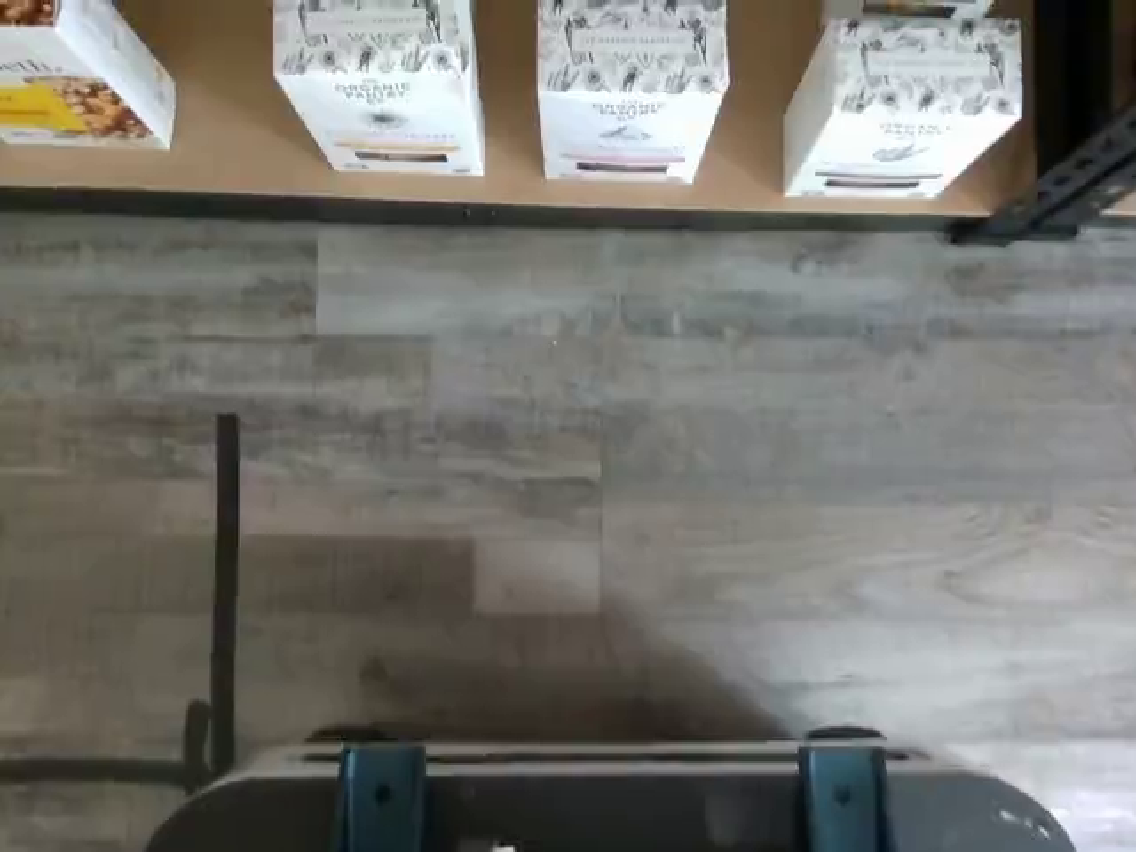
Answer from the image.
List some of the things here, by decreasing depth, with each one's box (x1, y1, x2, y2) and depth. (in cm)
white food box: [0, 0, 176, 149], 73.5 cm
white food box: [273, 0, 485, 176], 69.8 cm
white food box: [538, 0, 730, 183], 68.6 cm
white food box: [785, 18, 1024, 199], 68.3 cm

